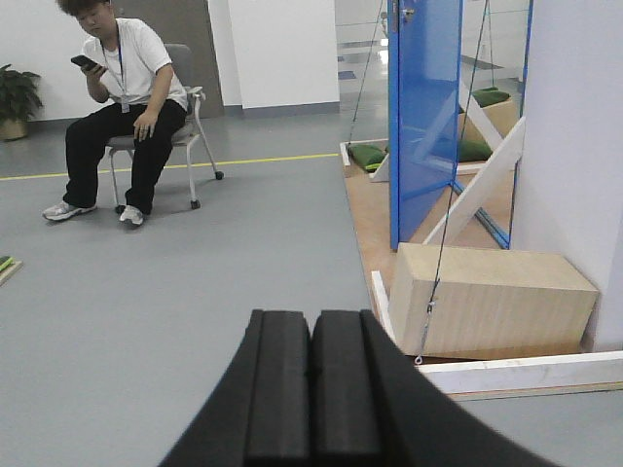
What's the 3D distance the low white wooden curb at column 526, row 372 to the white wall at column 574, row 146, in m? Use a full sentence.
From the low white wooden curb at column 526, row 372 to the white wall at column 574, row 146 it is 0.641 meters.
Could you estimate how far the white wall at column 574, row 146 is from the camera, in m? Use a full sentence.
The estimated depth of the white wall at column 574, row 146 from the camera is 1.370 meters.
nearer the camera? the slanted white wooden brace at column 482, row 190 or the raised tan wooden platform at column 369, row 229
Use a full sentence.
The slanted white wooden brace at column 482, row 190 and the raised tan wooden platform at column 369, row 229 differ in depth, and the closer of them is the slanted white wooden brace.
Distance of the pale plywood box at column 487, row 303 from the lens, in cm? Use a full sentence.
In this image, the depth of the pale plywood box at column 487, row 303 is roughly 130.2 centimeters.
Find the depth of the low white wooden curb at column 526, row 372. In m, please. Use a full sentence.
The depth of the low white wooden curb at column 526, row 372 is 1.300 meters.
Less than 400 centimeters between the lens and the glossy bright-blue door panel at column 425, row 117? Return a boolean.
True
